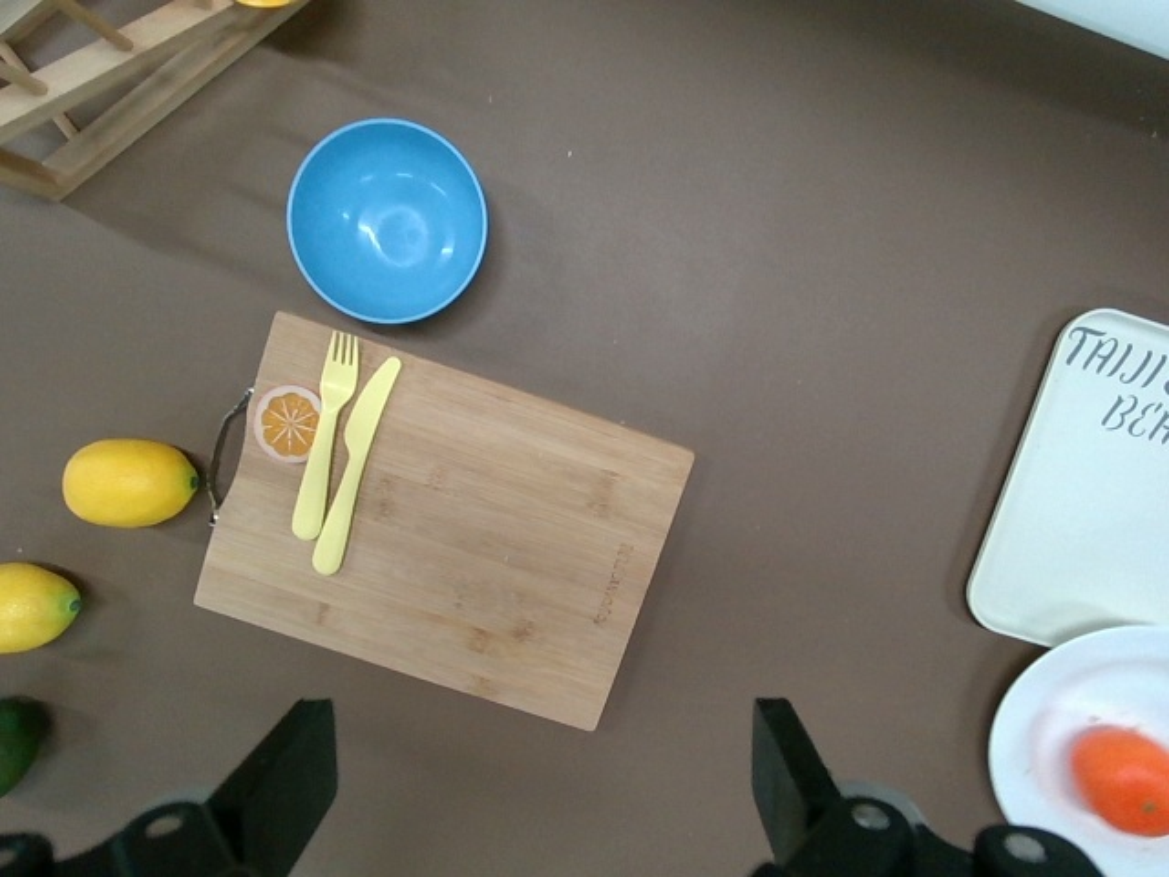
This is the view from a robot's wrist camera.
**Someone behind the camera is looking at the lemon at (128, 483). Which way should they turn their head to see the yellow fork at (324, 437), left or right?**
Right.

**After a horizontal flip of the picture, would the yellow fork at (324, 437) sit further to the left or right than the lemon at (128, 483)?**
Left.

